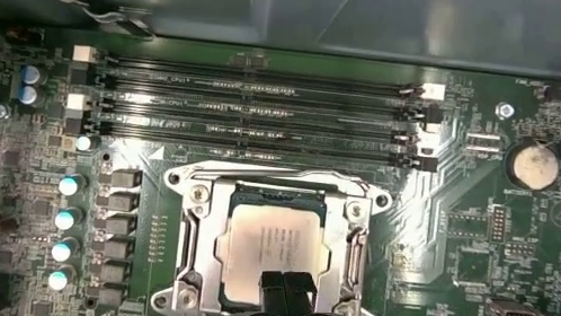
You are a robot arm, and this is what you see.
The coin cell battery @ <532, 165> less wide than 2 inches? (yes/no)
=> yes
Length of the straight line joining the coin cell battery @ <532, 165> and the cpu @ <276, 247> in inches? No need to be exact. Write numbers in words.
=> five inches
Tell me how far into the scene the cpu @ <276, 247> sits, measured from the camera. Report lengths in inches. No need to be exact. Write numbers in words.
=> eight inches
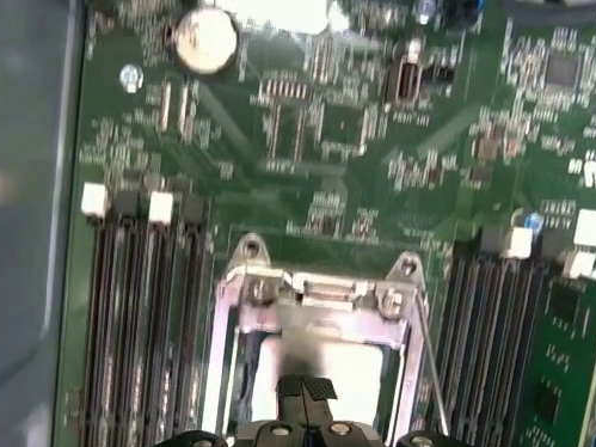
The round coin cell battery @ <206, 40> less wide than 1.4 inches? (yes/no)
=> yes
Length of the straight line joining the cpu @ <355, 380> and the round coin cell battery @ <206, 40> in inches? No need to be exact. Write numbers in words.
=> five inches
Tell me how far into the scene the cpu @ <355, 380> sits, measured from the camera. Report lengths in inches. No need to be exact. Write numbers in words.
=> seven inches
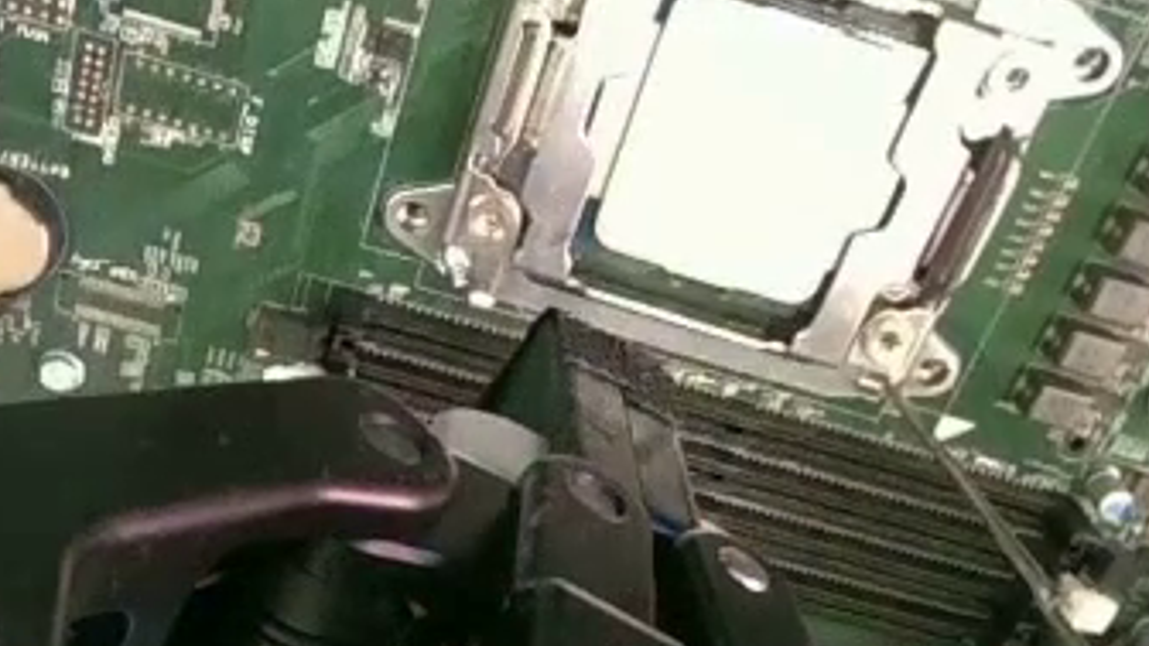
The cpu @ <764, 148> less wide than 0.7 inches? (yes/no)
=> no
Tell me how far into the scene the cpu @ <764, 148> sits, measured from the camera. Report lengths in inches. No need to be exact. Write numbers in words.
=> eight inches
